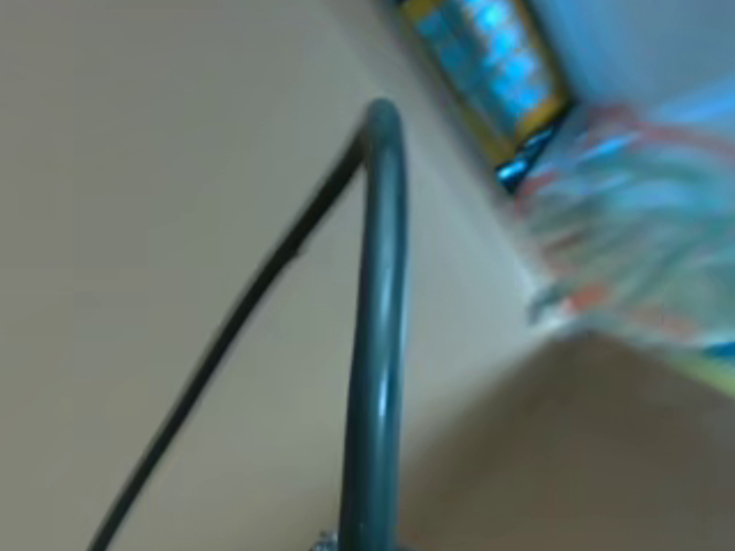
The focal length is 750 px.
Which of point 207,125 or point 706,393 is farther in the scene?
point 706,393

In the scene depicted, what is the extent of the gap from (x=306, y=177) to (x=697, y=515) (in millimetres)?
653

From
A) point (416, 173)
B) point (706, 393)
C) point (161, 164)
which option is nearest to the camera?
point (161, 164)

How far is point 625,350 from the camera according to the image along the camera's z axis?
1.040 meters

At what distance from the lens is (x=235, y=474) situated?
744 mm

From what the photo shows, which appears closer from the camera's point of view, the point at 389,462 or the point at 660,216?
the point at 389,462

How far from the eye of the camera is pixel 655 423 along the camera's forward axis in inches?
38.61

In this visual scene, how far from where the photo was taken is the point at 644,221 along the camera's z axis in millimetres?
2746

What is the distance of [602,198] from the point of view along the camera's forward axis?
2889 millimetres

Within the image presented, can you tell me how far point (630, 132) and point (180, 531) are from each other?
106.68 inches

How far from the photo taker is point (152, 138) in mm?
558

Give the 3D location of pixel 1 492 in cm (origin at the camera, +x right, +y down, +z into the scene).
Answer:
(-28.7, 17.0, 57.2)

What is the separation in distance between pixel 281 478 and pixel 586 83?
2687mm

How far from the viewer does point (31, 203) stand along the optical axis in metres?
0.512

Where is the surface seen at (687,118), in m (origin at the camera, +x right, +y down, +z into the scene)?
(1.240, -0.606, 2.905)

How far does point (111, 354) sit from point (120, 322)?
1.12 inches

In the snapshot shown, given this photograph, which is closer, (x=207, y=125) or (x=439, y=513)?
(x=207, y=125)

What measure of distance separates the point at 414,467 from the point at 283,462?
0.234m

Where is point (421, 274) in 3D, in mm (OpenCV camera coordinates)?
(60, 0, 825)

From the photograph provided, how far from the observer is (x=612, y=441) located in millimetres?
1000

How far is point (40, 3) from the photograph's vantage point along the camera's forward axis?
47.6 cm

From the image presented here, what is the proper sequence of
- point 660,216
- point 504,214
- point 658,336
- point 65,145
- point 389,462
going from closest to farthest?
point 389,462 < point 65,145 < point 504,214 < point 658,336 < point 660,216

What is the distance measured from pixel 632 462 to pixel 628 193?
6.742 ft
